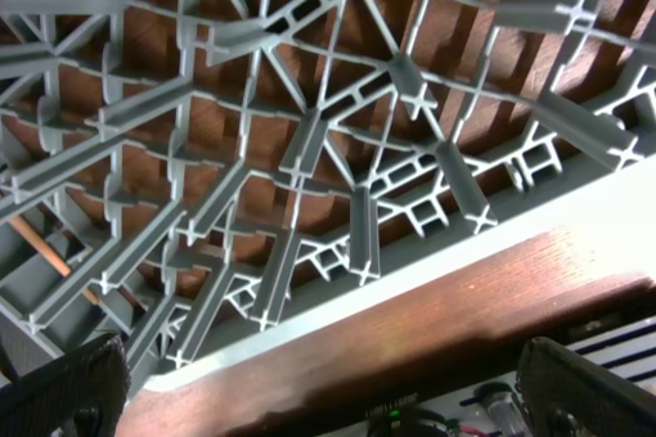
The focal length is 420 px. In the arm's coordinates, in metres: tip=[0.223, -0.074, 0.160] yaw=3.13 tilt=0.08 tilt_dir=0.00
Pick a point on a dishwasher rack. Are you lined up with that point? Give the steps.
Dishwasher rack: pixel (354, 231)
Where the gripper would land: (347, 149)
Offset right in the image ~ 0.006 m
Offset up in the image ~ -0.026 m
Image right, in the arm's axes = (cos(yaw), sin(yaw)) = (cos(3.13), sin(3.13)) = (-1.000, 0.012)
Image up, in the arm's axes = (-sin(yaw), cos(yaw)) = (-0.012, -1.000)
Move = offset right * image right + offset up * image up = 0.006 * (-1.000, 0.012) + (-0.026) * (-0.012, -1.000) = (-0.006, 0.026) m
Goal = tip + move = (0.223, -0.074) + (-0.006, 0.026) = (0.217, -0.048) m
Length of the move = sqrt((-0.006)**2 + 0.026**2) = 0.027 m
Lined up (within 0.02 m)? 0.027 >= 0.02, so no
